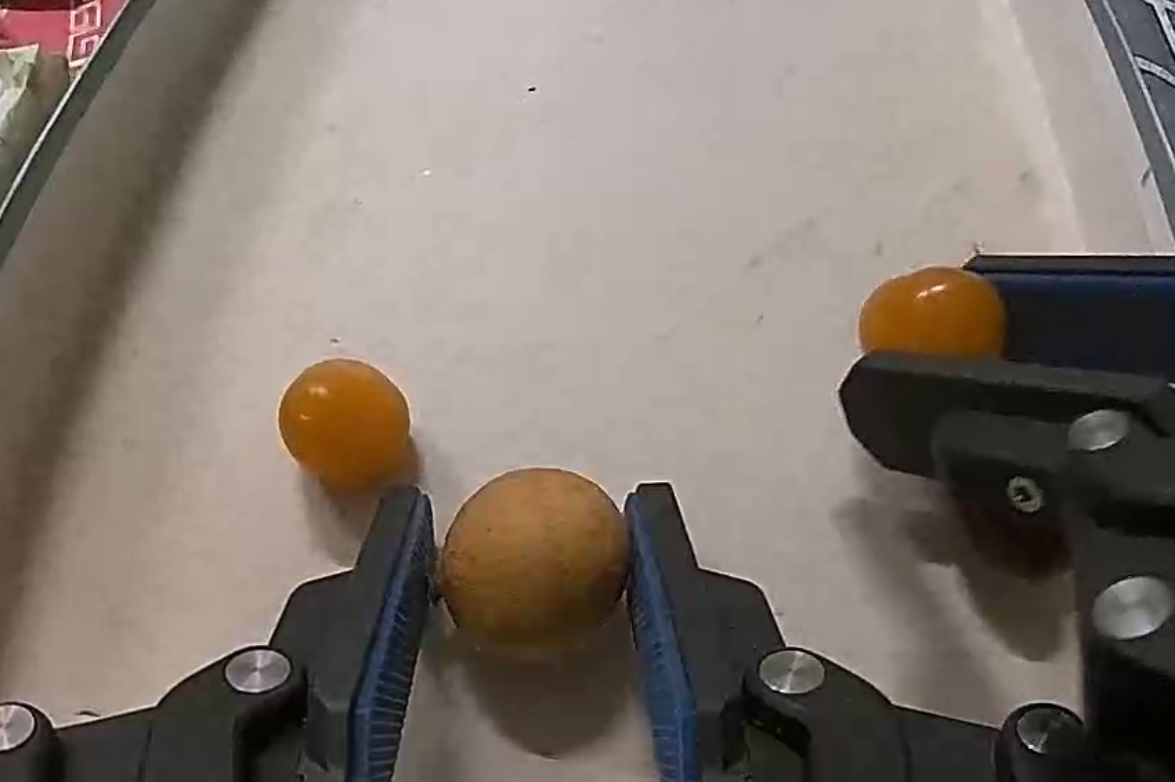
the white tray seen at x=555, y=79 is the destination; in depth from the camera, the yellow fruit seen at x=531, y=571 goes farther
Toward the yellow fruit seen at x=531, y=571, the white tray seen at x=555, y=79 must move in the image in this vertical direction: down.
